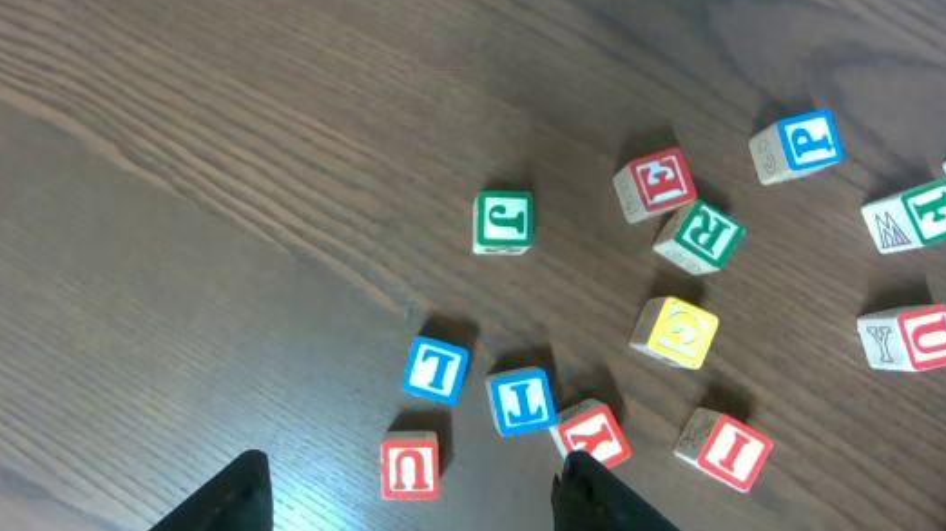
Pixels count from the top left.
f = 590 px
The distance from the fingertips to the blue block at (437, 359) is 218 millimetres.
The distance from the fingertips to the cube at (723, 448) is 270 millimetres.
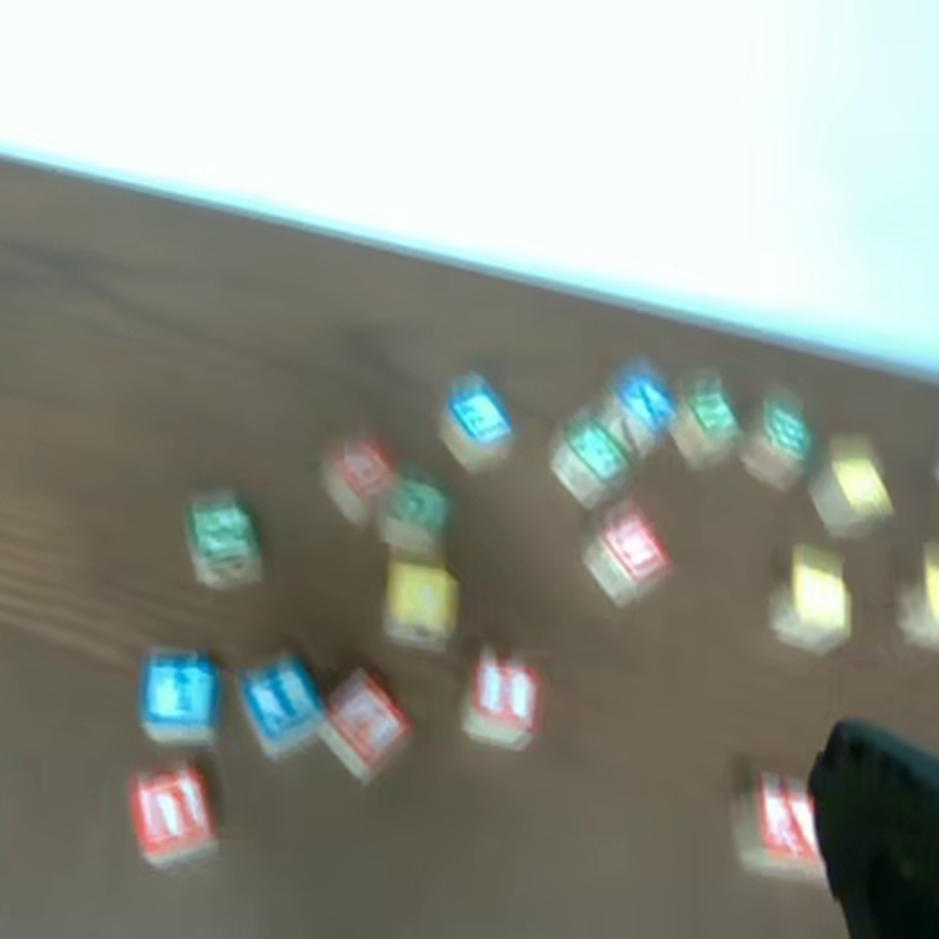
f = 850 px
The distance from the fingertips to the block at (181, 674) is 333 millimetres.
The distance from the fingertips to the cube at (168, 794) is 318 millimetres.
